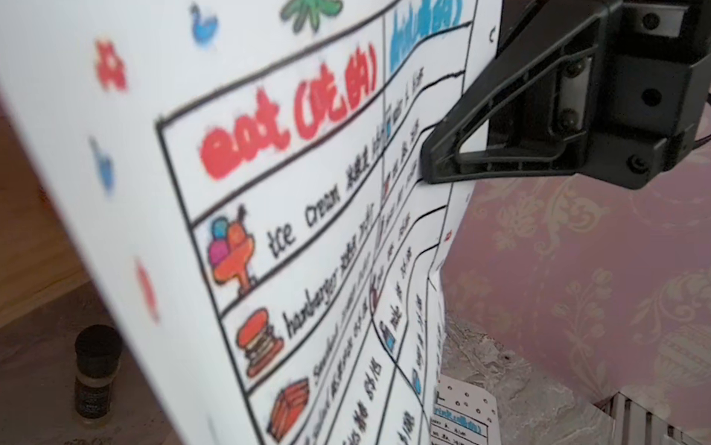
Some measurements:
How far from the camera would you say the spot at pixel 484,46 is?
20.1 centimetres
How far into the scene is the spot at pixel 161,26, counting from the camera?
6.2 centimetres
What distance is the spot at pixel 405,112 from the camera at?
15.6 centimetres
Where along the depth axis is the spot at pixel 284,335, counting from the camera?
9.5 centimetres
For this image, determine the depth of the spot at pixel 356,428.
13.1 centimetres
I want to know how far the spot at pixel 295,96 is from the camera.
9.3 centimetres
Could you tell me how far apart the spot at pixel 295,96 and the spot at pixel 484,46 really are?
12.8 centimetres
